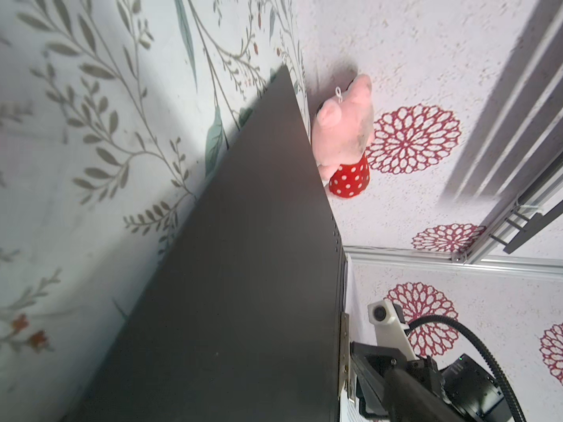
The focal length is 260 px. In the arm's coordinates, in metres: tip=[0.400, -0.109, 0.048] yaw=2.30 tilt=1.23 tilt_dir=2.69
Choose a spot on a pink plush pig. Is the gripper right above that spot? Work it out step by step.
Pink plush pig: pixel (343, 125)
Where the gripper would land: (152, 360)
Gap right in the image ~ 0.342 m
Gap up in the image ~ 0.174 m
Image right, in the arm's axes = (cos(yaw), sin(yaw)) = (cos(2.30), sin(2.30)) = (-0.666, 0.746)
Image up, in the arm's axes = (-sin(yaw), cos(yaw)) = (-0.746, -0.666)
Move = gap right * image right + gap up * image up = 0.342 * (-0.666, 0.746) + 0.174 * (-0.746, -0.666) = (-0.358, 0.139) m
Goal = tip + move = (0.400, -0.109) + (-0.358, 0.139) = (0.042, 0.030) m
Distance to move = sqrt((-0.358)**2 + 0.139**2) = 0.384 m
Lined up (within 0.02 m)? 0.384 >= 0.02, so no
